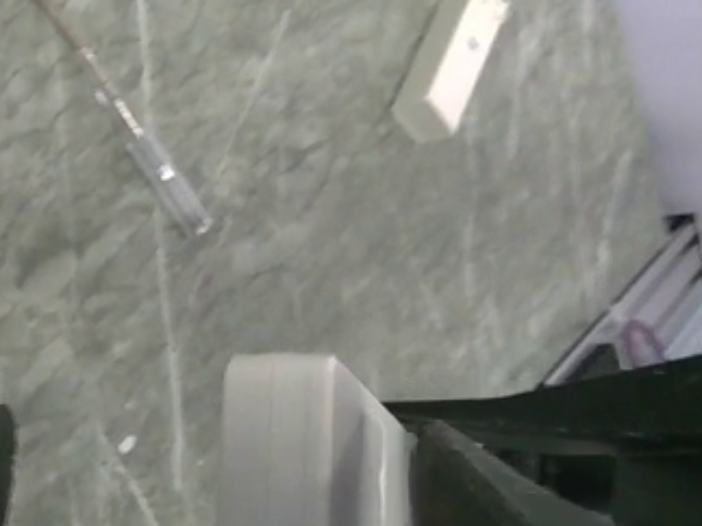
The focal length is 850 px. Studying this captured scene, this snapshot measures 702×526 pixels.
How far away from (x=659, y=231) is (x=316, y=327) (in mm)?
399

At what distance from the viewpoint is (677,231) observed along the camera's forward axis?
730 mm

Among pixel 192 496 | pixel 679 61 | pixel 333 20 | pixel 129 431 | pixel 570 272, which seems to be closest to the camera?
pixel 129 431

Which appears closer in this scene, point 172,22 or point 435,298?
point 172,22

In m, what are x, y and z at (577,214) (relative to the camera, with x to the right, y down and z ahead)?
(0.152, -0.032, 0.609)

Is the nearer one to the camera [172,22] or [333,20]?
[172,22]

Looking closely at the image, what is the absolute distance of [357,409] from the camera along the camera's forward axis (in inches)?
6.48

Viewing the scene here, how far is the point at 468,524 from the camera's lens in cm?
11.3

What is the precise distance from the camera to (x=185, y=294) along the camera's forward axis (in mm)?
351

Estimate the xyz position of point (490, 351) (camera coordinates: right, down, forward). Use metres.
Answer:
(0.082, 0.053, 0.519)

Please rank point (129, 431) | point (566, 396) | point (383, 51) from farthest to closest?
point (383, 51) > point (129, 431) > point (566, 396)

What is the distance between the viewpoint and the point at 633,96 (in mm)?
687

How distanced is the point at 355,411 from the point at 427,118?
1.035 ft

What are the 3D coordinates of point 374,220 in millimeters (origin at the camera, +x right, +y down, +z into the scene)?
(11, -21, 446)

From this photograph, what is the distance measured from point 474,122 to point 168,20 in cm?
22.2

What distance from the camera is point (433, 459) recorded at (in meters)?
0.14

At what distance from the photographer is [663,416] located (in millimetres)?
191

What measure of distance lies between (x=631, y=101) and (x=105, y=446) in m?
0.51

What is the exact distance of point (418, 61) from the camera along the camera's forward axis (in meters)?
0.47

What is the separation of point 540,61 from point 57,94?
0.36 metres

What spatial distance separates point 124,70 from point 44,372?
12.4cm

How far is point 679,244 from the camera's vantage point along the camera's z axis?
0.73 meters

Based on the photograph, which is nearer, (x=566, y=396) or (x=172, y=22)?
(x=566, y=396)
